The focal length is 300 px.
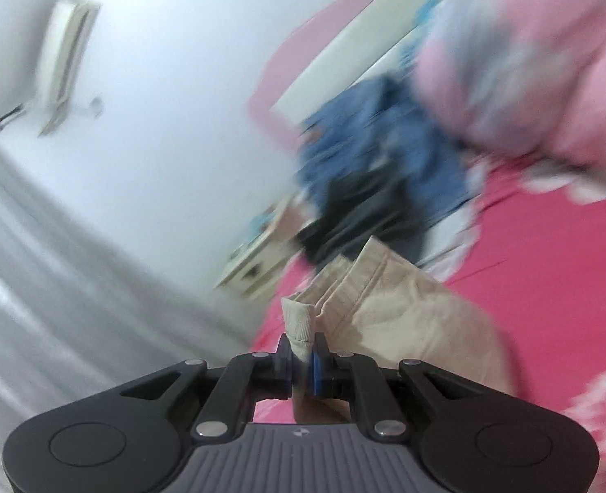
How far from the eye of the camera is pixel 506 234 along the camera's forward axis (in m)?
0.324

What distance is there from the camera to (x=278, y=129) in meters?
1.356

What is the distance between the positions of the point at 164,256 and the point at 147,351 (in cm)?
60.4

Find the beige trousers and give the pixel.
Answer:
(402, 310)

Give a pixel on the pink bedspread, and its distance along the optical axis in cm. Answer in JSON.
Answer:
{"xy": [550, 273], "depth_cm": 23.7}

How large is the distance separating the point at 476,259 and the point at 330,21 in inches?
44.79

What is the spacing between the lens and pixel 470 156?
461 mm

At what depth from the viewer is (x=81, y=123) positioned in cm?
134.4

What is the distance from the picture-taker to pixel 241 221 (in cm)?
160.3

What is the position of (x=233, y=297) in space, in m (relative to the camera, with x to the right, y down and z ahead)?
(-0.383, 0.273, 1.634)

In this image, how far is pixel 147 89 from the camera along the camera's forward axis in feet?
4.133

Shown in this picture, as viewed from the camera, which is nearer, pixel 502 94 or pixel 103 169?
pixel 502 94

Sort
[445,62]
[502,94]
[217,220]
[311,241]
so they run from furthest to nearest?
[217,220] > [311,241] > [445,62] > [502,94]

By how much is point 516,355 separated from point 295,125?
4.293ft

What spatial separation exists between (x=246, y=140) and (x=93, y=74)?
3.318 ft

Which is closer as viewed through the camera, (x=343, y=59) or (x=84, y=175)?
(x=343, y=59)

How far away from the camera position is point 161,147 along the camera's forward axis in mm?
1427

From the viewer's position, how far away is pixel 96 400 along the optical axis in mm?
55

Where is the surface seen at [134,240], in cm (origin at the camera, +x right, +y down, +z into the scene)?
(-100.9, -5.1, 164.2)
